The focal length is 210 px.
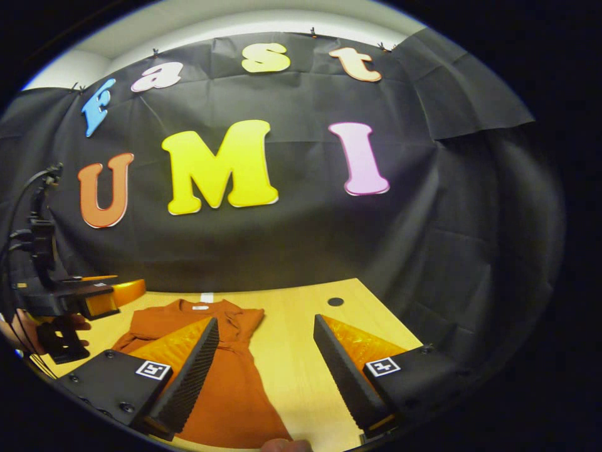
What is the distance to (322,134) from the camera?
0.593 meters

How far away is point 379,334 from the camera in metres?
0.411

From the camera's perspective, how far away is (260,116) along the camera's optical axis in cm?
54.6

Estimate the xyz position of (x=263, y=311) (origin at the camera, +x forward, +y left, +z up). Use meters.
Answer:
(0.502, 0.096, -0.269)

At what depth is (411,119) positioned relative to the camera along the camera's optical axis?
2.105 ft

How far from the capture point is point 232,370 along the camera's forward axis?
289 mm

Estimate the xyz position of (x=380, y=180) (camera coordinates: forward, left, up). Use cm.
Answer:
(64.8, -28.4, 17.8)

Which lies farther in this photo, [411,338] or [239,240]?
[239,240]

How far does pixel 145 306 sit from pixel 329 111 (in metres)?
1.032

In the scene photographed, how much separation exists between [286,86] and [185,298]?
0.959 meters

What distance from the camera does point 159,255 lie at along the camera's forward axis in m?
0.545

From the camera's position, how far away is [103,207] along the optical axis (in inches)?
17.85

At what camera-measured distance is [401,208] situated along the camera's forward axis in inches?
27.27

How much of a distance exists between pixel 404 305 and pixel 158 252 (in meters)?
1.082

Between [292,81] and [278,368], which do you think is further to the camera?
[292,81]

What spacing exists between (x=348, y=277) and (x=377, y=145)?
22.11 inches

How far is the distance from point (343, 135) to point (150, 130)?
0.659 m

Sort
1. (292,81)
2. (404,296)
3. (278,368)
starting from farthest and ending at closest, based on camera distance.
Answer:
(404,296), (292,81), (278,368)

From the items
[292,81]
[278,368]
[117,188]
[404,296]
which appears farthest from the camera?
[404,296]

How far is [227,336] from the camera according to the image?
15.15 inches

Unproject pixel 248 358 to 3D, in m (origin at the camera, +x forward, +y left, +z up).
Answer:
(0.330, 0.097, -0.323)

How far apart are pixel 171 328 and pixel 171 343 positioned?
1.411 feet
